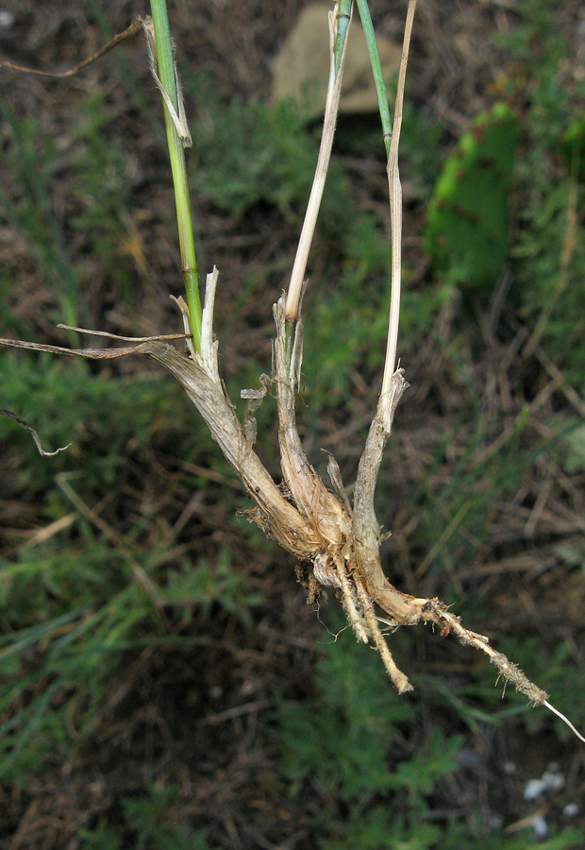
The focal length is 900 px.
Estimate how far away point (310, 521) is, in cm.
15.6
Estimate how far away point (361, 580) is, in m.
0.155
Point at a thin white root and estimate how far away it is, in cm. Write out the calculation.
Location: (380, 640)
Opposite edges: (355, 578), (404, 692)
Size in the image = √((404 - 355)² + (692 - 578)²) = 124 px
Physical size ≈ 2.0 cm
Depth = focal length · physical size / size in the image = 900 · 2.0 / 124 = 14.5 cm
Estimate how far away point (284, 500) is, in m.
0.157
